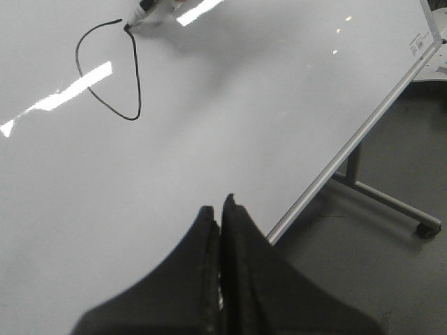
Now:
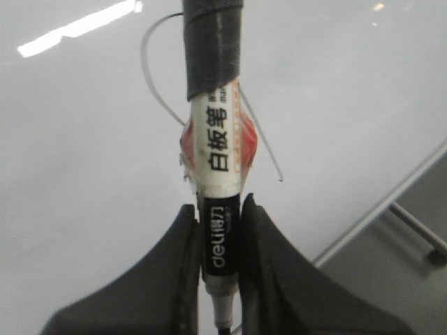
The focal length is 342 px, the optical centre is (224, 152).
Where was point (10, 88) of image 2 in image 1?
out of view
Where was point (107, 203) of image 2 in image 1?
[63, 194]
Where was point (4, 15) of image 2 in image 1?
out of view
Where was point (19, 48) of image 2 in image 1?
out of view
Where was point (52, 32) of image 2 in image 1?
out of view
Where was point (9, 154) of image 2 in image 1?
out of view
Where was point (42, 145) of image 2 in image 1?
out of view
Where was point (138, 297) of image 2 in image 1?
on the gripper
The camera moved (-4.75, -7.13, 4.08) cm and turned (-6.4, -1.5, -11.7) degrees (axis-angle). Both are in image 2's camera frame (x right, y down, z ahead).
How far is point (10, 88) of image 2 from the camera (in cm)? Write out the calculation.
Match in image 1: out of view, so can't triangulate
Estimated depth ≈ 24.2 cm
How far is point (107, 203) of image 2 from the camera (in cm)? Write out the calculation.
Match in image 1: (63, 194)
Lens distortion: small
Corrected for the turn = (63, 194) rotated by (6.4, 1.5, 11.7) degrees = (73, 124)
Parallax in y = 124 − 203 = -79 px
Pixels from centre = 124 − 152 = -28 px
Depth = (focal length × move down − pixels from centre × move ahead) ÷ parallax = (342 × (-7.13) − (-28) × 4.08) ÷ (-79) = (-2438.46 − (-114.24)) ÷ (-79) = -2324.22 ÷ (-79) = 29.4 cm
